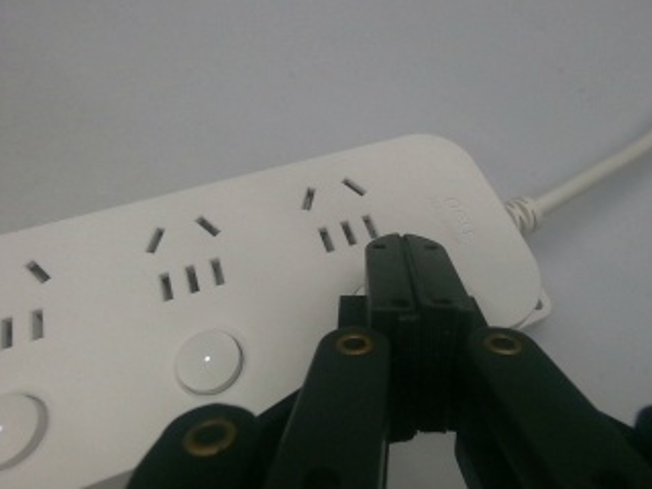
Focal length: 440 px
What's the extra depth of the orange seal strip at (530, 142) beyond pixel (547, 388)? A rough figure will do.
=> This photo doesn't show any orange seal strip.
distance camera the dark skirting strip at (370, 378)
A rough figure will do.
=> I can't tell, because I don't see any dark skirting strip.
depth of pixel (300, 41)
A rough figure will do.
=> ~21 cm
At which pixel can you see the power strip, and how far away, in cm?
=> (127, 306), 12 cm
